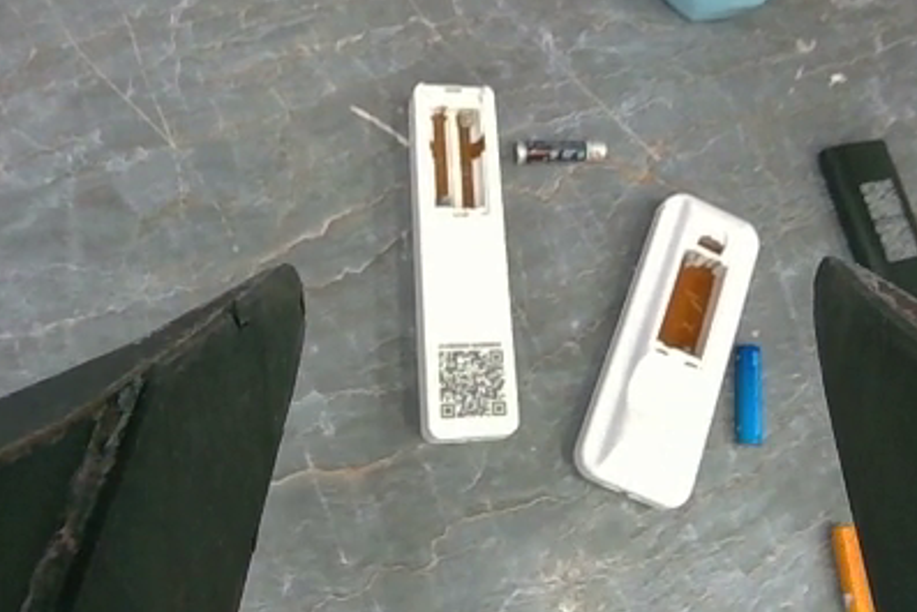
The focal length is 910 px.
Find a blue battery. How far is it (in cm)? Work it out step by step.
Pixel: (747, 356)
Opposite edges: (749, 345), (749, 444)
Span in the image = 444 − 345 = 99 px
Real span ≈ 4.2 cm
Depth = focal length × real span / span in the image = 910 × 4.2 / 99 = 38.6 cm
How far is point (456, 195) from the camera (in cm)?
37.3
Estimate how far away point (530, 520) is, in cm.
35.0
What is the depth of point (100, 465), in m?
0.085
